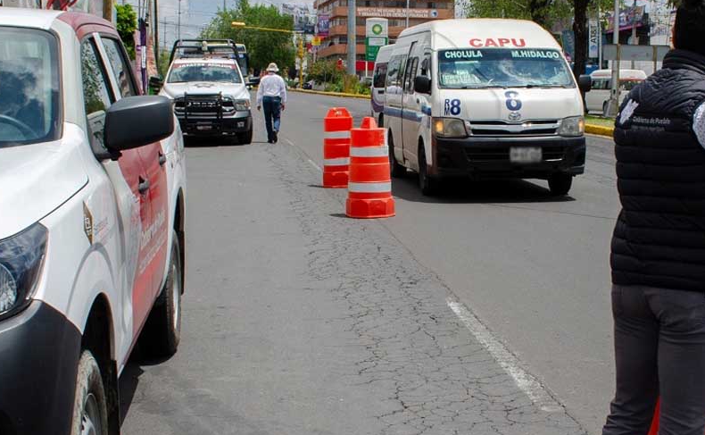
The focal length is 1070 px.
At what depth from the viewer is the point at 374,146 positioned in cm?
1228

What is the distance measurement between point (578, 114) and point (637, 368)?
416 inches

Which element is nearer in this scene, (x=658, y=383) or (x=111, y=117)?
(x=658, y=383)

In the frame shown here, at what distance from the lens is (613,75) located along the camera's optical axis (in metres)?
40.0

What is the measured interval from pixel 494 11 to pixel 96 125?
120ft

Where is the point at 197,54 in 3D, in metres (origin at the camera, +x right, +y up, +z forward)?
(-5.52, 5.84, 38.81)

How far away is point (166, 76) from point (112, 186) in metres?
21.6

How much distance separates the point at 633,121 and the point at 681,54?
25 cm

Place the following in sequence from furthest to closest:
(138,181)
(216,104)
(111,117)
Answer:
1. (216,104)
2. (138,181)
3. (111,117)

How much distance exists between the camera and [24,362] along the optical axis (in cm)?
289

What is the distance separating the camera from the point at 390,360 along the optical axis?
6.43 m

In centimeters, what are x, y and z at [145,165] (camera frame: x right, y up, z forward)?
(-100, 25, 524)

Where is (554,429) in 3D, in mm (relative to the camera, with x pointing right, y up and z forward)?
(974, -1021, 5117)

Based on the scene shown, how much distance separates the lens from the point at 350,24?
198 ft

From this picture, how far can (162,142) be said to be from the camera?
626 centimetres

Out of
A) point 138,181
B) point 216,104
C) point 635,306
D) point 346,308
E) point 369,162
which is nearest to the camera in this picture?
point 635,306

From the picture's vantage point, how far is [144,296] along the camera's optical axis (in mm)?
5016

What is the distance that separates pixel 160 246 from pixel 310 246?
16.7ft

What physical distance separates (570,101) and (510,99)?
80 centimetres

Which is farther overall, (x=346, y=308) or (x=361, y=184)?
(x=361, y=184)

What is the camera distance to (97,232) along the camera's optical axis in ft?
12.4

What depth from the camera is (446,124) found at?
534 inches

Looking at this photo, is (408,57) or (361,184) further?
(408,57)
